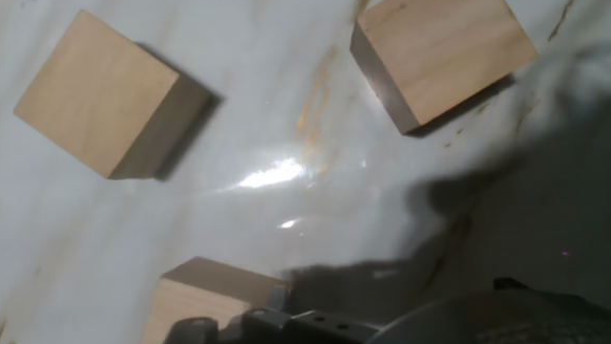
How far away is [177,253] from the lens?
0.281 m

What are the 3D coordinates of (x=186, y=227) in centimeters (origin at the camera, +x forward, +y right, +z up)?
(28.1, -7.1, -3.3)

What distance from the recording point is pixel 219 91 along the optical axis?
28.1 cm

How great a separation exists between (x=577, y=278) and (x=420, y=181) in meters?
0.102

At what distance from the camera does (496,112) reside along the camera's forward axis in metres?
0.271

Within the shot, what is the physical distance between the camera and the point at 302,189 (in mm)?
277

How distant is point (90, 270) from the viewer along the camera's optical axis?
28.4 cm

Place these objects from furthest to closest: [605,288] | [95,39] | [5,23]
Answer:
1. [5,23]
2. [605,288]
3. [95,39]

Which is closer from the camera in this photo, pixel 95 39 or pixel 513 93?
pixel 95 39

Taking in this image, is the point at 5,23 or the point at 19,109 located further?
the point at 5,23

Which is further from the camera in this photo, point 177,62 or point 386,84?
point 177,62

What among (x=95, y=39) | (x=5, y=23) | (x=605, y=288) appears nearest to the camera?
(x=95, y=39)

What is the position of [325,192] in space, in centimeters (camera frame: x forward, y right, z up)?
(27.6, 1.2, -1.2)

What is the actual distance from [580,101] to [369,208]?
13.2 cm

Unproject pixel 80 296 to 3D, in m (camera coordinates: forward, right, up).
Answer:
(0.284, -0.134, -0.074)

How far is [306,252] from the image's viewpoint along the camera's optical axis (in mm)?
276

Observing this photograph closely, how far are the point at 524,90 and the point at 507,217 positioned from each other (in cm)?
7.2

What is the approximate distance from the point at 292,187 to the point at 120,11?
0.482ft

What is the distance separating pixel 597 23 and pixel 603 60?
0.021 m

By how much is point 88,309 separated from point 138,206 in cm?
6.9

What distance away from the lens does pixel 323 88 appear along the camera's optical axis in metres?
0.277

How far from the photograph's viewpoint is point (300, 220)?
27.7cm

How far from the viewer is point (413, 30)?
0.215 meters
